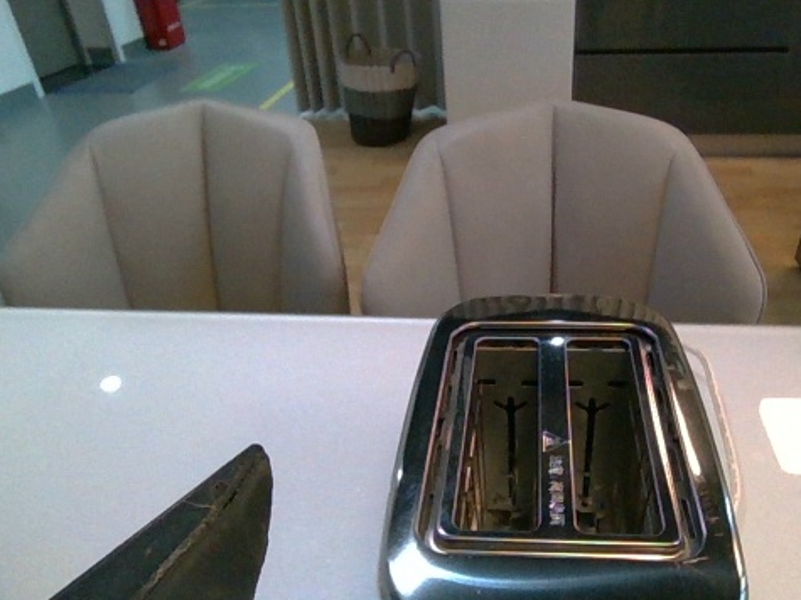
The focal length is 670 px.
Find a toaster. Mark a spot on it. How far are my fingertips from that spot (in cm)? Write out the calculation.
Where the fingertips would meet: pixel (543, 473), depth ≈ 10.0 cm
Toaster: pixel (564, 568), depth ≈ 26.0 cm
Forward = object depth − fingertip depth = 26.0 − 10.0 = 16.0 cm
Right of the fingertips ≈ 2.1 cm
Down from the fingertips ≈ 7.3 cm
Total distance = √(forward² + right² + down²) = √(16.0² + 2.1² + 7.3²) = 17.7 cm
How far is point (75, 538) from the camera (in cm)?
51.6
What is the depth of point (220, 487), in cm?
8.6
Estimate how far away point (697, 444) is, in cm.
31.8
